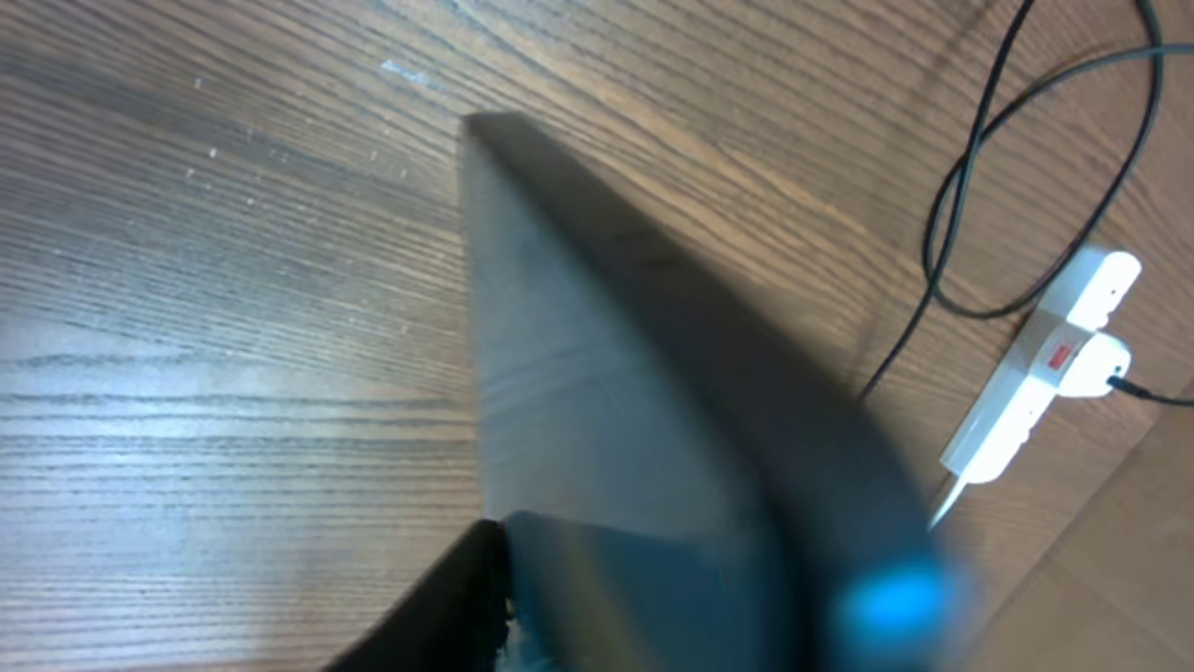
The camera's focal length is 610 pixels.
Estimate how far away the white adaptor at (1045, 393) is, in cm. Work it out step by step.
Physical size ≈ 20.1 cm
Edges: (991, 479), (1133, 257)
Size in the image = sqrt((1133 - 991)^2 + (479 - 257)^2) = 264 px
Distance from the camera = focal length * physical size / size in the image = 610 * 20.1 / 264 = 46.4 cm
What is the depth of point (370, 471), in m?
0.299
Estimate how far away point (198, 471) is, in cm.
26.5
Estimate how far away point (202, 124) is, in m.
0.207
